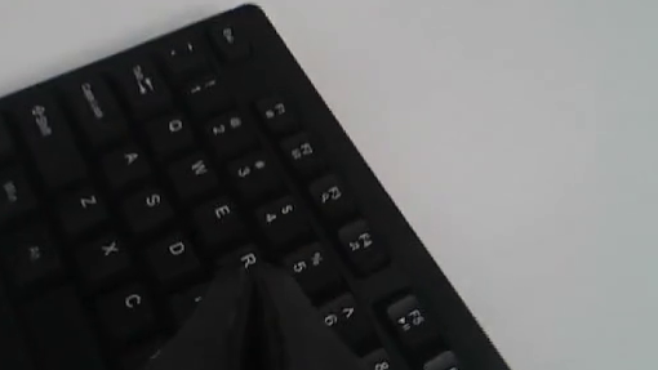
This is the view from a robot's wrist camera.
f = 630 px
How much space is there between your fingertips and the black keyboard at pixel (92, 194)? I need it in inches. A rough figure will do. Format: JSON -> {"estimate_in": 4}
